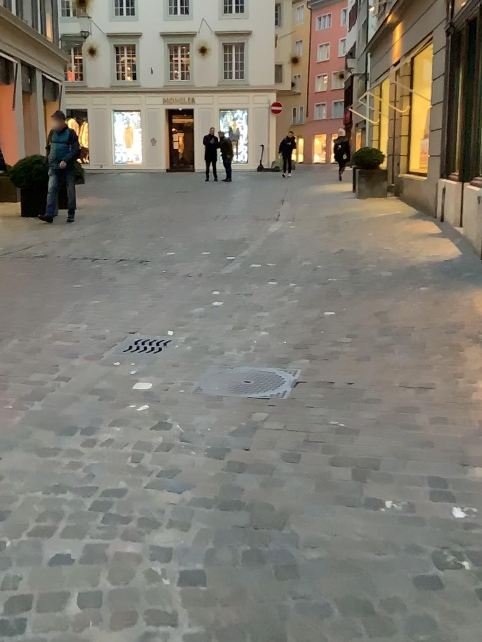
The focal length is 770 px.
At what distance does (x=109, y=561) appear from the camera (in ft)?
7.70

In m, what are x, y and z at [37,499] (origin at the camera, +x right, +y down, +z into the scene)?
(-0.72, 0.63, 2.74)

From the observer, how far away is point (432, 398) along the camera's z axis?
3683 mm

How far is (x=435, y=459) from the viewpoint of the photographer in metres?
3.01

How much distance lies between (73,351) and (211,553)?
238 centimetres

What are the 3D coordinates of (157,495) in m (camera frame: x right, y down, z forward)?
(-0.30, 0.62, 2.76)

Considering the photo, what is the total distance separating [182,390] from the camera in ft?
12.7

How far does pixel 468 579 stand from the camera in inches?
87.3

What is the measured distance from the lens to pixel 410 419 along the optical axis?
3.42m

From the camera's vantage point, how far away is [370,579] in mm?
2231

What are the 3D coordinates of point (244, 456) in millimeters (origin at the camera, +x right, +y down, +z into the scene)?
(11, 533, 3083)

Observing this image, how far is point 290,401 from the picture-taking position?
368cm

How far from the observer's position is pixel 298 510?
264 centimetres
